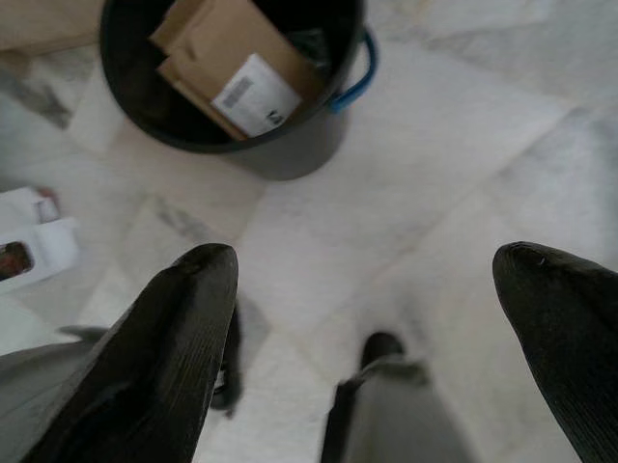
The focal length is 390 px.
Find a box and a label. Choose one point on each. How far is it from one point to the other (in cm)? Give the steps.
Box: at (235, 67), depth ≈ 52.4 cm
Label: at (256, 100), depth ≈ 55.1 cm
Offset in the image plane ≈ 4.5 cm
Depth offset = 55.1 - 52.4 = 2.7 cm
Distance = √(offset in the image plane² + depth offset²) = √(4.5² + 2.7²) = 5.2 cm
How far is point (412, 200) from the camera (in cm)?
62.5
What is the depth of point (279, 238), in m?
0.657
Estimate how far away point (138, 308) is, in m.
0.068
